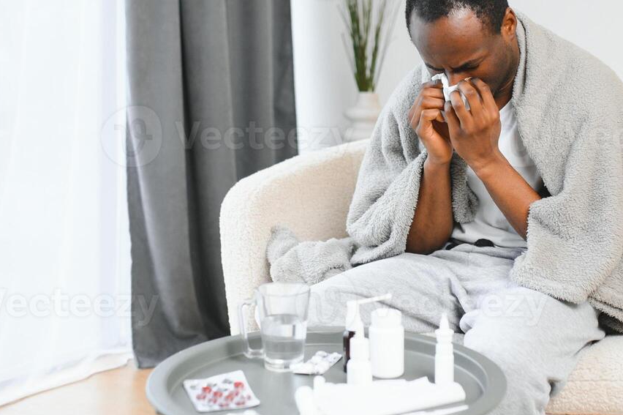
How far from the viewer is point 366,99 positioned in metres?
2.93

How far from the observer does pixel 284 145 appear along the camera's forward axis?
10.2 ft

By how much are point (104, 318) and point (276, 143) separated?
0.82 meters

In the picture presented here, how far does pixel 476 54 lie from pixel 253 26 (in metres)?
1.53

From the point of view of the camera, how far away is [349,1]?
9.77 ft

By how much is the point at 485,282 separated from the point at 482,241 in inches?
6.5

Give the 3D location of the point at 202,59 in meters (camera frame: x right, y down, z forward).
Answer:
(-0.33, -0.45, 2.71)

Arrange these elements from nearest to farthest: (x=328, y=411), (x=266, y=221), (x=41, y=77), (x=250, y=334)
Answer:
(x=328, y=411) < (x=250, y=334) < (x=266, y=221) < (x=41, y=77)

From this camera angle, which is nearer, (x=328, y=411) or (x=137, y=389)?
(x=328, y=411)

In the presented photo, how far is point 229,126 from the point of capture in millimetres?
2806

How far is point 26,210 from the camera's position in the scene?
2440 mm

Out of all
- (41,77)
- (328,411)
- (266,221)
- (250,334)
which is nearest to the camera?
(328,411)

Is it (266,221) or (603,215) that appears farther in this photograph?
(266,221)

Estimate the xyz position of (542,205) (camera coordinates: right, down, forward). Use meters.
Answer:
(0.40, 0.00, 1.53)

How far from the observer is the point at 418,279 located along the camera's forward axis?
5.36 ft

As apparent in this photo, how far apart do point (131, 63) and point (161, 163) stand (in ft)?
0.99

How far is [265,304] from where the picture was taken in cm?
123

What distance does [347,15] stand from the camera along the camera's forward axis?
10.2ft

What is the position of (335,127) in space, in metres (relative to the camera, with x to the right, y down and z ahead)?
(0.09, -0.29, 3.23)

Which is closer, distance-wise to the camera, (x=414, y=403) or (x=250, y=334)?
(x=414, y=403)

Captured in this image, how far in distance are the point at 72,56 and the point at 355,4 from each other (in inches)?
38.1

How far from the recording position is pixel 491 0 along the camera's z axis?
5.00 feet

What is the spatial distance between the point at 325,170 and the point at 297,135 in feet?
3.86
